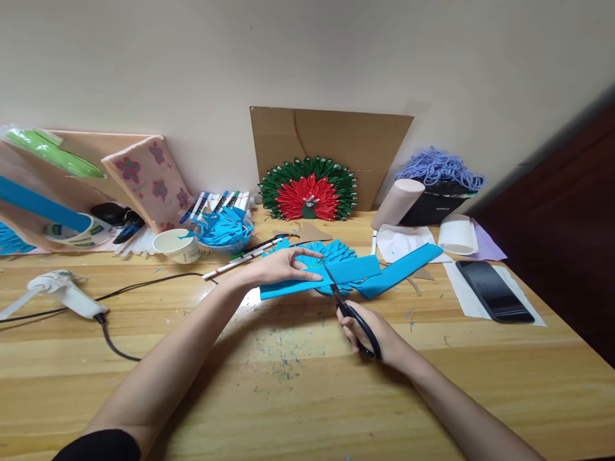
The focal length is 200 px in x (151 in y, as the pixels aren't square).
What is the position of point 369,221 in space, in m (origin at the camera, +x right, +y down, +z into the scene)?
(0.168, -0.034, 0.551)

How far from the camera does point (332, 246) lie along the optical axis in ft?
1.519

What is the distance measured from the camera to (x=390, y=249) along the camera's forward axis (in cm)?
47.5

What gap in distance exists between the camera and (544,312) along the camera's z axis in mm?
394

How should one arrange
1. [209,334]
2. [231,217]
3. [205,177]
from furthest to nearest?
[205,177]
[231,217]
[209,334]

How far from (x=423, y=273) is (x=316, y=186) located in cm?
34.7

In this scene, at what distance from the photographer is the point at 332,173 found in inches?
18.19

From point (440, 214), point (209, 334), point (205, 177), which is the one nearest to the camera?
point (209, 334)

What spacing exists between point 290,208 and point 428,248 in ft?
1.165

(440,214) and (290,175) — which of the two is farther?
(440,214)

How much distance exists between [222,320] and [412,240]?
454mm

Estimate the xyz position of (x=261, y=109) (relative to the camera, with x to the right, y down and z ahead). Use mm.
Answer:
(-84, -289, 356)

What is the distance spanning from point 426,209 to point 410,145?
22.5cm

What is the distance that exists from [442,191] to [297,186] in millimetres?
326

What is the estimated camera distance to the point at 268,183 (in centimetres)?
47.3

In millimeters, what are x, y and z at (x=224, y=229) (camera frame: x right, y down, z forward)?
(-161, -4, 389)

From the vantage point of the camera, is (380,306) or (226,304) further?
(380,306)

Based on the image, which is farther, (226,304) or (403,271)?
(403,271)

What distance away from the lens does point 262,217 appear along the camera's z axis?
535 millimetres

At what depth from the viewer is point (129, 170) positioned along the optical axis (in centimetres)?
31.1

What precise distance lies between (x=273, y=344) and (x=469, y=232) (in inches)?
20.75

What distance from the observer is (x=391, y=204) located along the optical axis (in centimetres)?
43.9

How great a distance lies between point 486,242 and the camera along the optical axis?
1.646 ft
